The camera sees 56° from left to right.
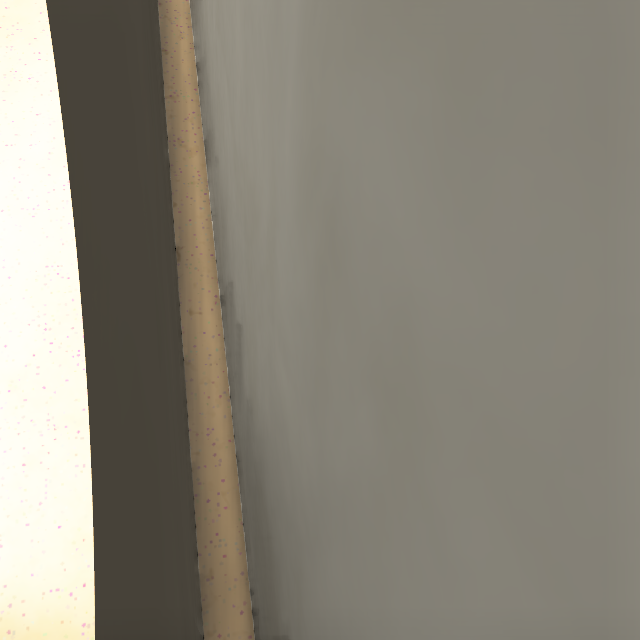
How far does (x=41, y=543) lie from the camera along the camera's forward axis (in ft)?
4.72

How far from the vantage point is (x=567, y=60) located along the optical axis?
17.9 cm

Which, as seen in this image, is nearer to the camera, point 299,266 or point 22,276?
point 299,266

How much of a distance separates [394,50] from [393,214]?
0.08 meters

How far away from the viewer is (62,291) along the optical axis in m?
1.72

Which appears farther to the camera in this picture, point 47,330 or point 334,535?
point 47,330

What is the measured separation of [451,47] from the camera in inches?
9.84

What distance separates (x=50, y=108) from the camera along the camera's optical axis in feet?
6.49

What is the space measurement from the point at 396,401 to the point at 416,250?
0.09 m

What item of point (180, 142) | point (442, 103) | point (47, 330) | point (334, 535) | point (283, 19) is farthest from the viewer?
point (180, 142)

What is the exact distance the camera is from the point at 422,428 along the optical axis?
31.1 centimetres

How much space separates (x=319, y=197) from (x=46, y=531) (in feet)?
4.31

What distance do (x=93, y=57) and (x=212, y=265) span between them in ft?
6.05

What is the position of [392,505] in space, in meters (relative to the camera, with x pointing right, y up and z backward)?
(0.044, -0.113, -0.367)

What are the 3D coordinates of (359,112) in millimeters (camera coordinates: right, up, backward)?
(25, 129, -375)

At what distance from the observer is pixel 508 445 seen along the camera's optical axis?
0.748ft

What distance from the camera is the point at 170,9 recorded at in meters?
2.26

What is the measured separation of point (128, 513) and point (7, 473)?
169.2cm

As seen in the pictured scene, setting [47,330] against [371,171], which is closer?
[371,171]

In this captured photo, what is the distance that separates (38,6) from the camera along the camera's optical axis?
7.069ft

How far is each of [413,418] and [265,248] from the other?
0.53m

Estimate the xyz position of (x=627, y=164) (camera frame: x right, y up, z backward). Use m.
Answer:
(0.081, 0.041, -0.158)

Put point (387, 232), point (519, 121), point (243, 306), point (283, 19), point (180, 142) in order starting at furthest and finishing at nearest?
1. point (180, 142)
2. point (243, 306)
3. point (283, 19)
4. point (387, 232)
5. point (519, 121)
